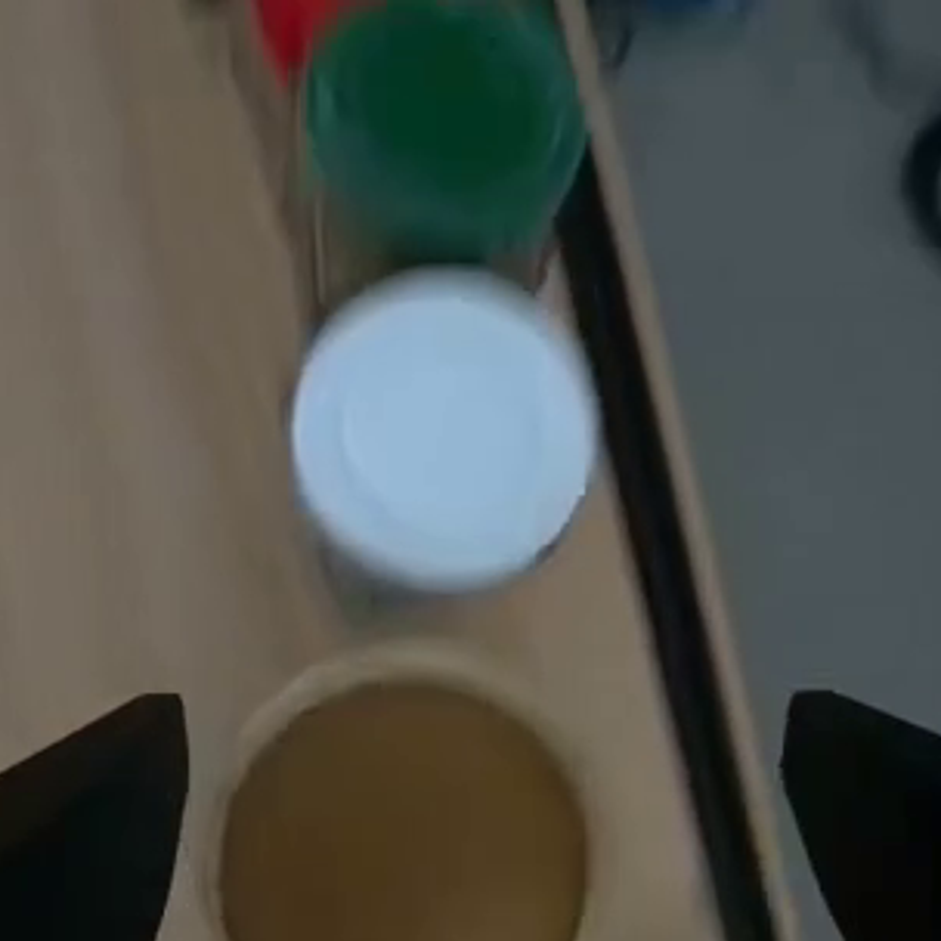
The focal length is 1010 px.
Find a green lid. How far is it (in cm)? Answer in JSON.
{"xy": [444, 122], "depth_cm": 15.1}
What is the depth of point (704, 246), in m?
1.250
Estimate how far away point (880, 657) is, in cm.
122.3
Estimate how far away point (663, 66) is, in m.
1.267
